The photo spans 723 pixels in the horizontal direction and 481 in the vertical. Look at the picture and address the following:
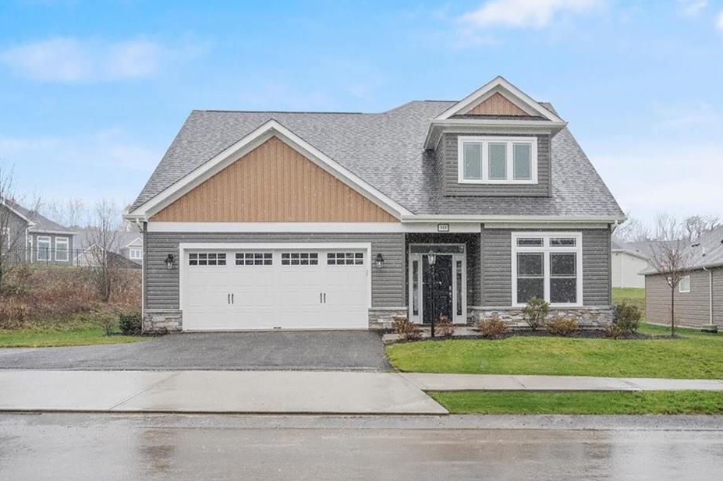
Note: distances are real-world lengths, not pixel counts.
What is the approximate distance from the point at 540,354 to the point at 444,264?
22.2ft

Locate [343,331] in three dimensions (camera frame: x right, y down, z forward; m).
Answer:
(-0.50, 2.56, 18.08)

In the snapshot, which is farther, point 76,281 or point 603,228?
point 76,281

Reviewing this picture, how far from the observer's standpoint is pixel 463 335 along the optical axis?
16753 millimetres

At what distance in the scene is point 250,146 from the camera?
18384 mm

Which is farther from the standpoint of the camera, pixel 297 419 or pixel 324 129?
pixel 324 129

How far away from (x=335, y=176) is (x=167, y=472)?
13050 mm

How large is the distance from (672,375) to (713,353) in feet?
9.33

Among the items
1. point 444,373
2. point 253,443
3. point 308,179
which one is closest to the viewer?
point 253,443

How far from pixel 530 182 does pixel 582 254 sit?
8.72 ft

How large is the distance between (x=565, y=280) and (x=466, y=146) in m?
4.97

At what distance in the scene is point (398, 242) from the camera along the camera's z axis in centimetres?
1869

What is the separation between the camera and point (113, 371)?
11.9 metres

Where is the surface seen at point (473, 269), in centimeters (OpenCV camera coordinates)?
(342, 88, 1985)

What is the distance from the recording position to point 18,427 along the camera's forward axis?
7983 mm

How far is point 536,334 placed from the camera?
56.3 feet

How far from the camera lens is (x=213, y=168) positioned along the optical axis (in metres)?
18.2

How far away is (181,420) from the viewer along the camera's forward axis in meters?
8.47

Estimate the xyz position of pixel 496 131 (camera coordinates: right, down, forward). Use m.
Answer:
(4.10, -3.32, 19.68)

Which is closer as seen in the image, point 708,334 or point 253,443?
point 253,443

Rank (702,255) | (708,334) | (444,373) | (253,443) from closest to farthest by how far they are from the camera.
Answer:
(253,443), (444,373), (708,334), (702,255)

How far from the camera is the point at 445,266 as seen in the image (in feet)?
66.2

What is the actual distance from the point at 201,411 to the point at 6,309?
14539 millimetres
